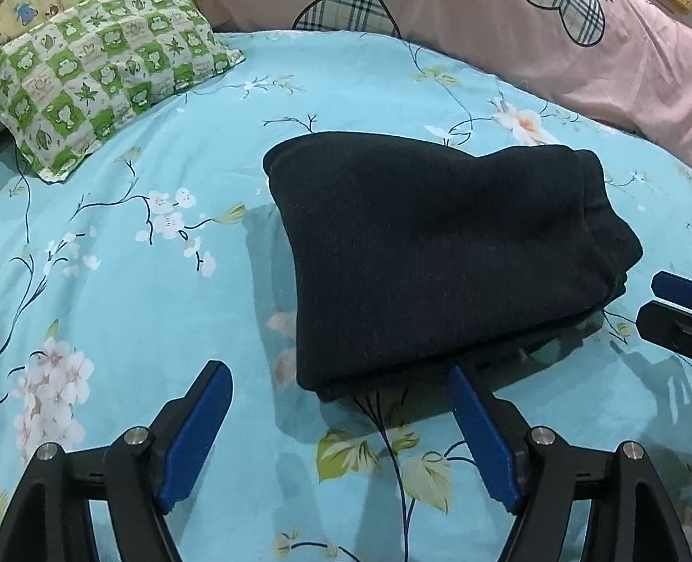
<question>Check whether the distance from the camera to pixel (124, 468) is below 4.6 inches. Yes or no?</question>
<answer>Yes.</answer>
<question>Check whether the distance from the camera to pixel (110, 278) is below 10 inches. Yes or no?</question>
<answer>Yes.</answer>
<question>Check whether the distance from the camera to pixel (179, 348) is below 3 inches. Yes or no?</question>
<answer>No.</answer>
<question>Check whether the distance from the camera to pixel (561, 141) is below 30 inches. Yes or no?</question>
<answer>Yes.</answer>
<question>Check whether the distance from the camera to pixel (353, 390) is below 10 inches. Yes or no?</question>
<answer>Yes.</answer>
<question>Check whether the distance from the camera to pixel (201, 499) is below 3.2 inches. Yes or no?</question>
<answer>No.</answer>
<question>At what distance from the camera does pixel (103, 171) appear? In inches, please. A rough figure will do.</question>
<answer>10</answer>
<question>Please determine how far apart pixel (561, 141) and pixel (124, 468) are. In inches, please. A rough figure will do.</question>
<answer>22</answer>
